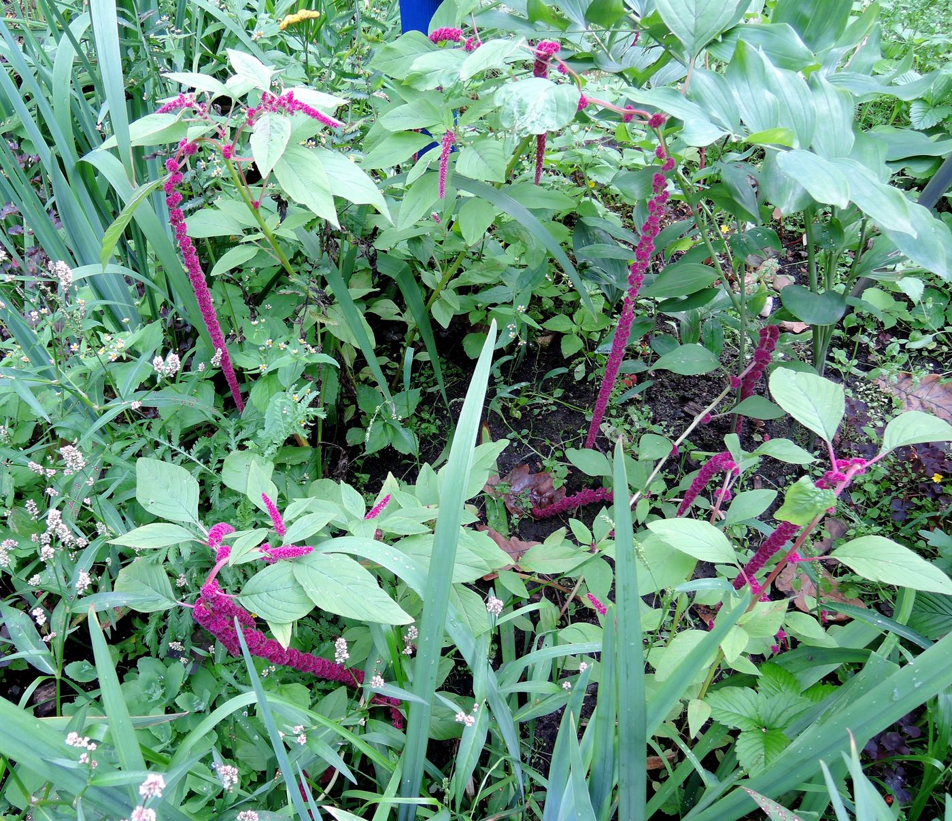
Question: How long do you think the pink flower tassel at (631,295) is?
Answer: 296 millimetres

Question: Work out how far the pink flower tassel at (631,295) is from the camera's viewpoint.
Answer: 820 millimetres

